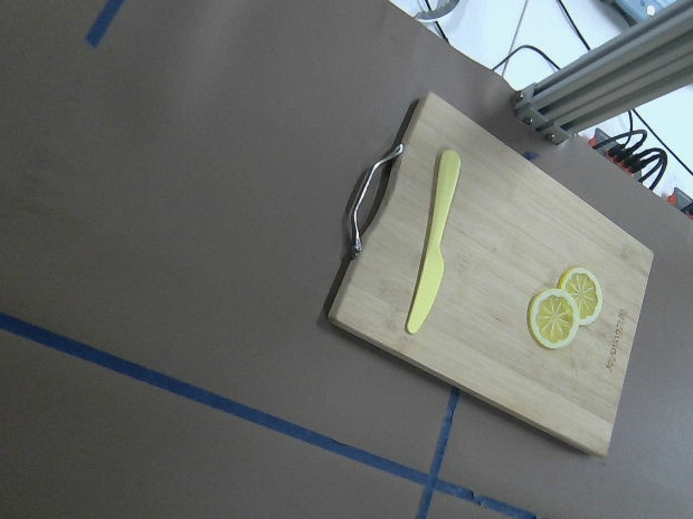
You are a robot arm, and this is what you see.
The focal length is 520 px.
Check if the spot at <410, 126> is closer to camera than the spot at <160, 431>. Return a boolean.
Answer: false
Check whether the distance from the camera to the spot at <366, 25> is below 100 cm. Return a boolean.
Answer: true
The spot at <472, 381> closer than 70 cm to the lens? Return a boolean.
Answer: true
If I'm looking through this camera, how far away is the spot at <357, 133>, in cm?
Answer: roughly 47.8 cm
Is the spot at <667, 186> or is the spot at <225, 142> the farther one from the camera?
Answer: the spot at <667, 186>
